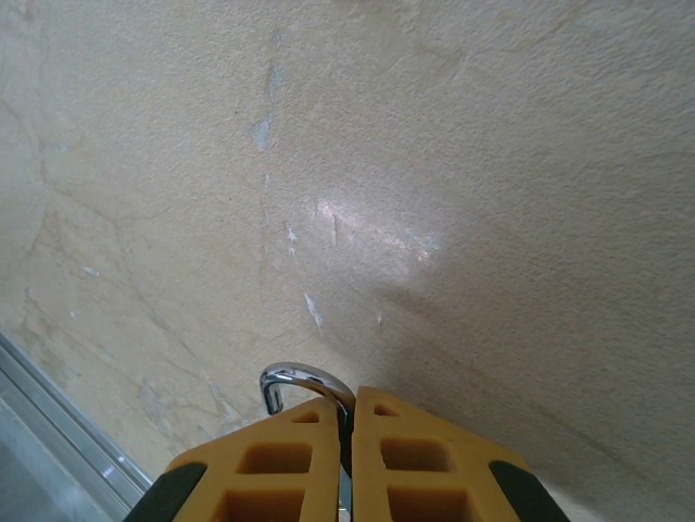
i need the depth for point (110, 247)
15.3 centimeters
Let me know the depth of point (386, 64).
7.8 centimeters
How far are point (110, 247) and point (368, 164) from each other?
11.2 centimeters
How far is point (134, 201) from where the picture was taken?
13.5 centimeters
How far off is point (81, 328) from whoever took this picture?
18.9 centimeters
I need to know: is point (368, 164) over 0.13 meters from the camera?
no
